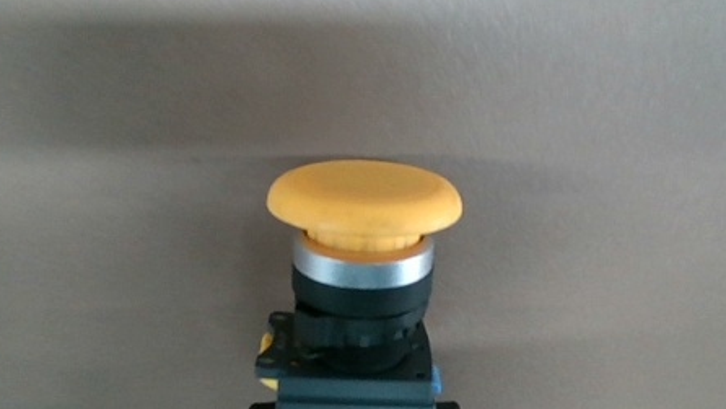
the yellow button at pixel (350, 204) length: 0.042 m
